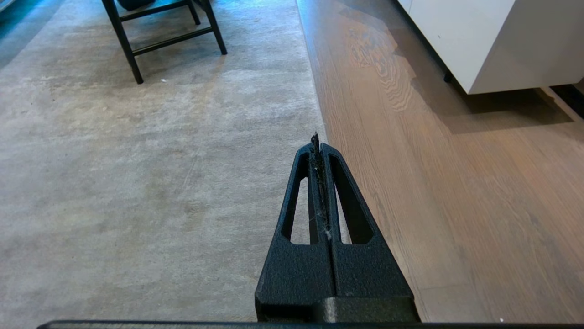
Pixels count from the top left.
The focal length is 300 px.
Kindly provide the distance between the floor seen at (456, 192) and the spot at pixel (168, 200). (Unit: millimetres) Reply in plain English.
Answer: The distance of the floor seen at (456, 192) from the spot at pixel (168, 200) is about 867 millimetres.
Depth reading at the spot at pixel (287, 133), in millimetres? Reply in plain English.
Answer: In this image, the depth of the spot at pixel (287, 133) is roughly 1043 millimetres.
Where along the depth axis is the floor seen at (456, 192), counting from the camera, in millimetres? Reply in plain English.
Answer: The distance between the lens and the floor seen at (456, 192) is 862 millimetres.
I'd like the distance from the camera to the spot at pixel (15, 144). (Unit: millimetres) Reply in plain English.
Answer: From where the picture was taken, the spot at pixel (15, 144) is about 1087 millimetres away.
Estimate how far from the lens the spot at pixel (168, 200) is. (Unit: millimetres) Reply in plain English.
Answer: The z-distance from the camera to the spot at pixel (168, 200) is 895 millimetres.
Can you tell how far the spot at pixel (157, 244) is from the camera, in millimetres? Reply in plain English.
Answer: In this image, the depth of the spot at pixel (157, 244) is roughly 808 millimetres.
